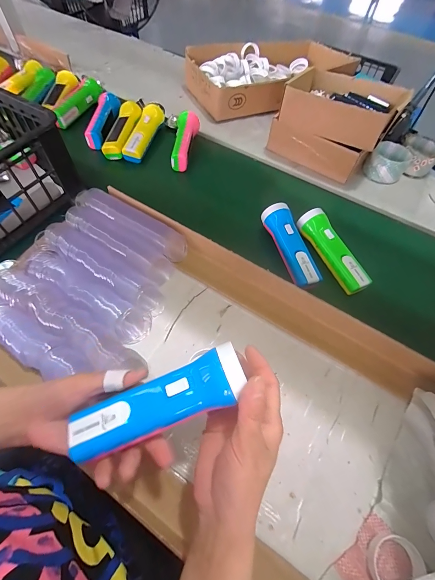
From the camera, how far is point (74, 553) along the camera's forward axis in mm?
238

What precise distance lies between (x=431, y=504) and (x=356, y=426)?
105mm

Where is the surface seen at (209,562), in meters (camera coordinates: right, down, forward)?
(-0.006, 0.205, 0.212)

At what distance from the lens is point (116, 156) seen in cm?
61.2

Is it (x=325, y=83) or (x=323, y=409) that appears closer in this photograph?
(x=323, y=409)

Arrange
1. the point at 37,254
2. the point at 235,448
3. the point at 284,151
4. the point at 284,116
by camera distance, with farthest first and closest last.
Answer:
the point at 284,151 → the point at 284,116 → the point at 37,254 → the point at 235,448

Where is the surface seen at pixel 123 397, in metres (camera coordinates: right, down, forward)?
(-0.084, 0.096, 0.251)

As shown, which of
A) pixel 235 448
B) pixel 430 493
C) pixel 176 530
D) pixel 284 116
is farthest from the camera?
pixel 284 116

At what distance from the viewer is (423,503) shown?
12.84 inches

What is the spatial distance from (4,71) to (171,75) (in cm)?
45.0

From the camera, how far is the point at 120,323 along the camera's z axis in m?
0.40

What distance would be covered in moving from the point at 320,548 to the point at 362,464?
0.329 feet

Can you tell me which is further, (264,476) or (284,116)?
(284,116)

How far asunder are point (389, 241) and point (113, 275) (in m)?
0.52

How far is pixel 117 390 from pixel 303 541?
264 mm

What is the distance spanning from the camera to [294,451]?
0.35 metres

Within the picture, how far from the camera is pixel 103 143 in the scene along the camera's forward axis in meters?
0.63

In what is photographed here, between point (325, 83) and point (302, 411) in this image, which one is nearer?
point (302, 411)

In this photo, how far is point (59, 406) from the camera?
0.854 feet

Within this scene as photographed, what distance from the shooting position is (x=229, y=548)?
0.21 metres

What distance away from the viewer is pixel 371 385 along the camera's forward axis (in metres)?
0.39

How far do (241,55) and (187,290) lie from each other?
0.72 meters

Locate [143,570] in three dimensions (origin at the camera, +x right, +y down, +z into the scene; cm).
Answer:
(-8.3, 31.3, 31.4)
